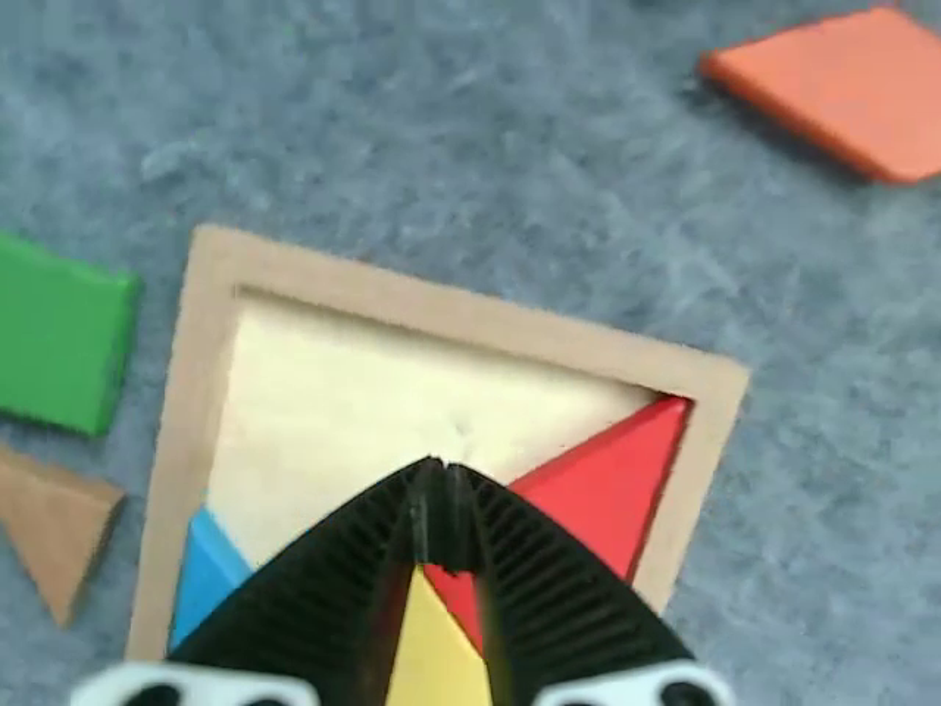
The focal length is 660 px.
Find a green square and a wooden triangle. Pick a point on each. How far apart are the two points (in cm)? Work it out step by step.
Green square: pixel (66, 312), depth ≈ 13.9 cm
Wooden triangle: pixel (56, 514), depth ≈ 14.8 cm
Gap in the image plane ≈ 4.5 cm
Depth gap = 14.8 − 13.9 = 0.9 cm
Total distance = √(gap in the image plane² + depth gap²) = √(4.5² + 0.9²) = 4.6 cm
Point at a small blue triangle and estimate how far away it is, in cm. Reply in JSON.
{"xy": [216, 569], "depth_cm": 15.1}
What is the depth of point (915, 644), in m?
0.168
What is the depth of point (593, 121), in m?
0.139
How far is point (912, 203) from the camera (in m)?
0.144
